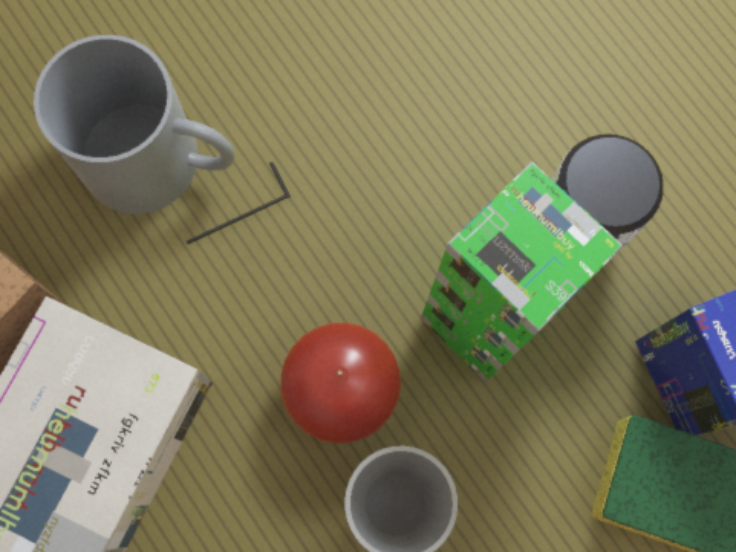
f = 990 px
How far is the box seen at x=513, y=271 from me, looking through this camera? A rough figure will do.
51 cm

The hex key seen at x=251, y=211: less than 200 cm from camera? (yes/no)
yes

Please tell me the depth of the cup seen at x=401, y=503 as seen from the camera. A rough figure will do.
68 cm

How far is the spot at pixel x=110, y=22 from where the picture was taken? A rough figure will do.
76 cm

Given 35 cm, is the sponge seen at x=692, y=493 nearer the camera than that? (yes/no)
no

